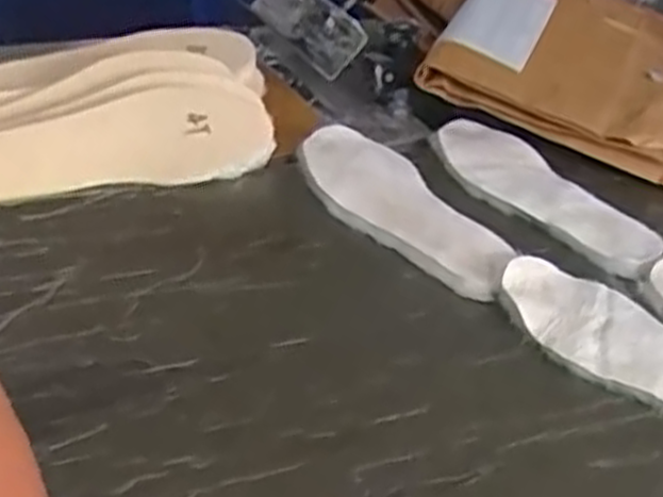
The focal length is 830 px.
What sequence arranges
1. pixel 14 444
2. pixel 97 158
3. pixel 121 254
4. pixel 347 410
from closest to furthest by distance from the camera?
1. pixel 14 444
2. pixel 347 410
3. pixel 121 254
4. pixel 97 158

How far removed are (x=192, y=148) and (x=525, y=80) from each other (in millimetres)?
332

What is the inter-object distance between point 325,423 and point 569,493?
0.17 metres

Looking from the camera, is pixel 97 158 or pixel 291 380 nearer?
pixel 291 380

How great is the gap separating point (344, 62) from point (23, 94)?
306mm

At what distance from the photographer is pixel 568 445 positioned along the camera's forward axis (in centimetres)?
53.2

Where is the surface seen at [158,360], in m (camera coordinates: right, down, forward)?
(-0.120, 0.079, 0.599)

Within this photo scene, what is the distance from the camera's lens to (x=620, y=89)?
0.88 metres

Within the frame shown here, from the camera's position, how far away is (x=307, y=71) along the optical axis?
3.221 feet

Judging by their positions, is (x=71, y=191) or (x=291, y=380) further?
(x=71, y=191)

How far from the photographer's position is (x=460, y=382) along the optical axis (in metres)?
0.58

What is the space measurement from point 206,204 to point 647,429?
16.52 inches

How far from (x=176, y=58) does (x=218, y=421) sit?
42.4 cm

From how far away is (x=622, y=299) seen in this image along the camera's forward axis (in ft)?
2.09

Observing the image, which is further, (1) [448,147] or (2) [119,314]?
(1) [448,147]

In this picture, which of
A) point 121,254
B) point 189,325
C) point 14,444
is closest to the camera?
point 14,444

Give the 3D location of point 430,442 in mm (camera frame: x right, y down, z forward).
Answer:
(65, 127, 533)

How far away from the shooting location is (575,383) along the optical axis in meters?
0.58

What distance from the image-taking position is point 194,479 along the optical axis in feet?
1.67

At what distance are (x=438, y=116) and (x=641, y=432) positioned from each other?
1.454 ft

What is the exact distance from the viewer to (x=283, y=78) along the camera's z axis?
0.99 m

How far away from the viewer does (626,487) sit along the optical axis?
49.9 centimetres

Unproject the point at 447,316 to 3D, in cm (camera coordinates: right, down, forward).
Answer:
(9.1, 5.3, 64.1)
